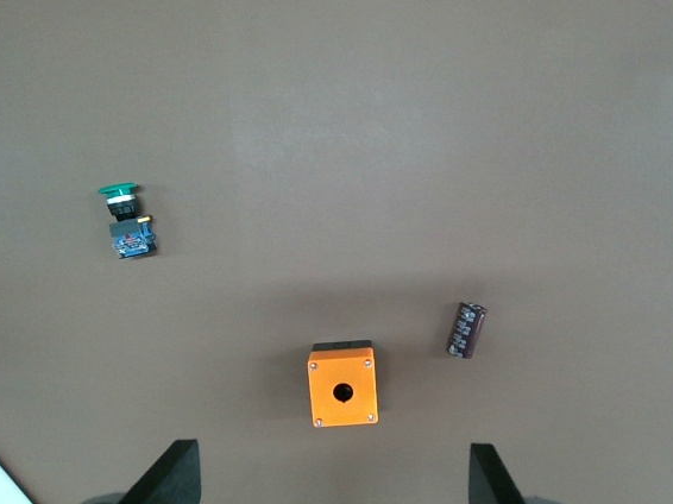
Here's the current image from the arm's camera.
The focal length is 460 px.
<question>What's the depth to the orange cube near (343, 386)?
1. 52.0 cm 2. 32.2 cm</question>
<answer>1. 52.0 cm</answer>
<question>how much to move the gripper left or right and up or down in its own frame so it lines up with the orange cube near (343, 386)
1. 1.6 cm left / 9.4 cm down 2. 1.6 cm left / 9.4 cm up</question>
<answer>1. 1.6 cm left / 9.4 cm down</answer>
